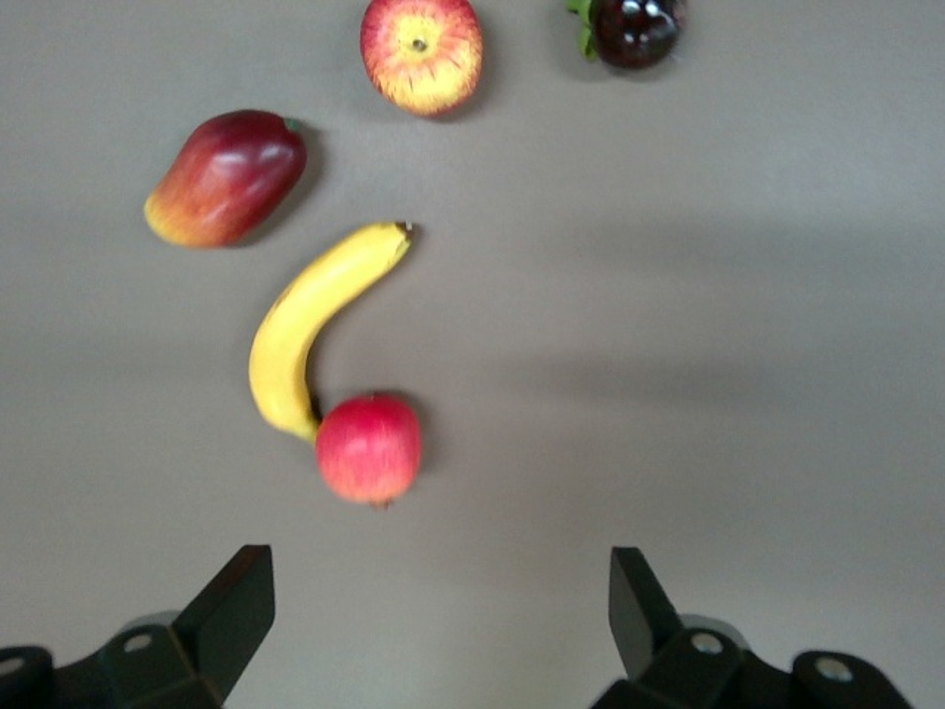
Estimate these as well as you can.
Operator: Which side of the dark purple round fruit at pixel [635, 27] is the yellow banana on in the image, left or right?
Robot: Left
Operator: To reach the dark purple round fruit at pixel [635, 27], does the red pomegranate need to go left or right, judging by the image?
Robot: Right
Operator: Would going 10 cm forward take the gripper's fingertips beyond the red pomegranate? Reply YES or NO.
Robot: NO
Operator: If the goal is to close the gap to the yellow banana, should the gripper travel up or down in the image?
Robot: Up
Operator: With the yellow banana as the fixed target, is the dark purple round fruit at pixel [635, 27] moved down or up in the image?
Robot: Down
